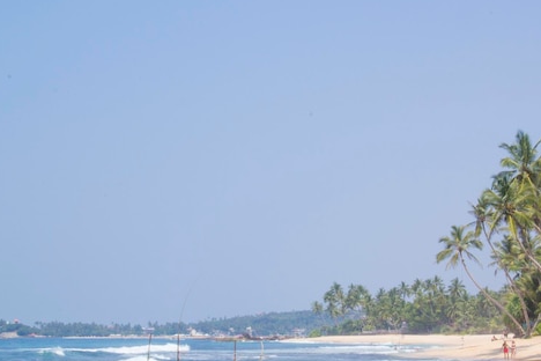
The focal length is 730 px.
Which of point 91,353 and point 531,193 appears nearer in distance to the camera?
point 531,193

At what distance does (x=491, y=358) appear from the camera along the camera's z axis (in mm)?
48293

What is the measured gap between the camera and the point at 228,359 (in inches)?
2537

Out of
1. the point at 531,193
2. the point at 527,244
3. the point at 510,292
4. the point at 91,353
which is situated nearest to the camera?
the point at 531,193

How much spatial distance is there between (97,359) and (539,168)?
135ft

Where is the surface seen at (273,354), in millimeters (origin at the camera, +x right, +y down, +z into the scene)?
(300, 16990, 71746)

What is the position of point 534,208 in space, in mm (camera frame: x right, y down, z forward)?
(15315, 1644, 41861)

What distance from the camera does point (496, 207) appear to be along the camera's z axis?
45.3m

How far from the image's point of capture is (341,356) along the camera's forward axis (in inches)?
2436

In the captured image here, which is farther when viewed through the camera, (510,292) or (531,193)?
(510,292)

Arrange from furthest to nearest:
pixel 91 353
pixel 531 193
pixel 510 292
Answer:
pixel 91 353 > pixel 510 292 > pixel 531 193

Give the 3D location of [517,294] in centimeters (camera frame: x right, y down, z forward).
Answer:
(1945, 897, 5704)

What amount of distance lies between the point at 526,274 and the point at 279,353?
1103 inches

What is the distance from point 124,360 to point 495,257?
31629 millimetres

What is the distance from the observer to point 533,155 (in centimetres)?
4323

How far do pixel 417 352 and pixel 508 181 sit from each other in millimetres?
27357

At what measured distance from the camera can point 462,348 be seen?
61.4m

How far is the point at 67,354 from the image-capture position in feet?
246

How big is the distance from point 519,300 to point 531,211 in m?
16.2

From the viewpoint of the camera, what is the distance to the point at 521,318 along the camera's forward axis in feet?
201

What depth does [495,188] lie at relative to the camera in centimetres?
4598

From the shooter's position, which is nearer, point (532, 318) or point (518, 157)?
point (518, 157)

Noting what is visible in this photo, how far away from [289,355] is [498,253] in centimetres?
2180
